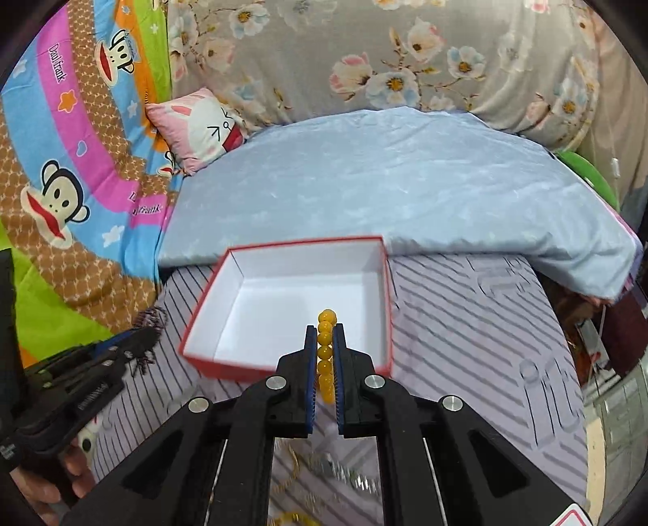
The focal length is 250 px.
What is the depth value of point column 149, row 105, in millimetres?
581 mm
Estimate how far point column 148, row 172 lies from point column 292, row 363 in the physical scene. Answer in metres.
0.828 m
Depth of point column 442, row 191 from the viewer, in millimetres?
435 mm
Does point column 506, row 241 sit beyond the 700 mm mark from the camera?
no
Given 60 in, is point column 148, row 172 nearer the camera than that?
yes
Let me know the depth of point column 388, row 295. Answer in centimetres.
25.8 cm
